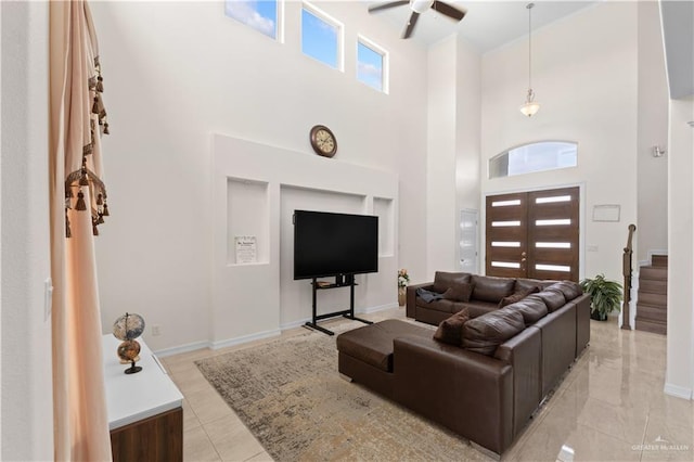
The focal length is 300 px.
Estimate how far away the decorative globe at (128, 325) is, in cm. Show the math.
Edge pixels: (112, 326), (145, 326)
True size ≈ 21.7 cm
Size in the image = 145 - 112 = 33 px
Distance = focal length * true size / size in the image = 300 * 21.7 / 33 = 197.3 cm
